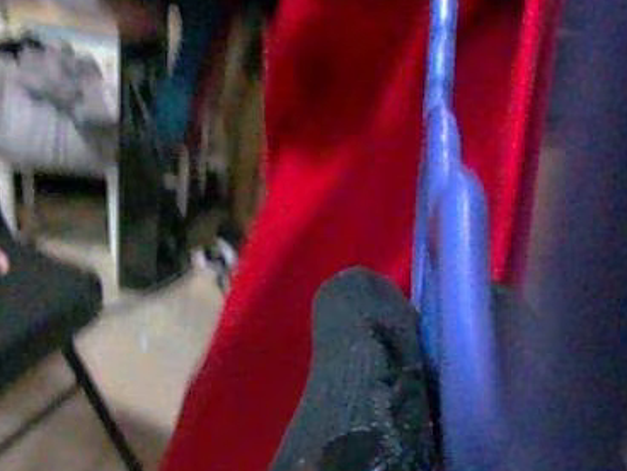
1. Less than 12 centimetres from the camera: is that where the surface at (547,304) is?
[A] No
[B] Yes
[B] Yes
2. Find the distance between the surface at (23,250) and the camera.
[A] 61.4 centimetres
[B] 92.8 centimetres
[B] 92.8 centimetres
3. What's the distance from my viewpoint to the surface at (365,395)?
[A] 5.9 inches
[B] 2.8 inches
[B] 2.8 inches
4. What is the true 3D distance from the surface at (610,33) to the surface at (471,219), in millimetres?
27 millimetres.
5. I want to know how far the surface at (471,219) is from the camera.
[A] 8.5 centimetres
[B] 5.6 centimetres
[A] 8.5 centimetres
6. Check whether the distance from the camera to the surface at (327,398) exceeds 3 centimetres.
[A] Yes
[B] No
[A] Yes
